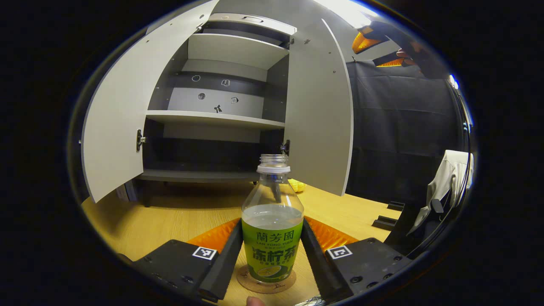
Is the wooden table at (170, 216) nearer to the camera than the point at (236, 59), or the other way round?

The nearer one is the wooden table at (170, 216).

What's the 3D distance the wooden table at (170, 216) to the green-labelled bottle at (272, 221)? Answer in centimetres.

Looks like 21.5 centimetres.

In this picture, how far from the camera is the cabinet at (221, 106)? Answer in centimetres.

It's roughly 38.6 centimetres from the lens.

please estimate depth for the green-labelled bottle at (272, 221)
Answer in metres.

It's about 0.098 metres away.

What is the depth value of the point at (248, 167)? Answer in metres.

Its depth is about 0.355 metres.

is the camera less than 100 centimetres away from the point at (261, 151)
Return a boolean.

True

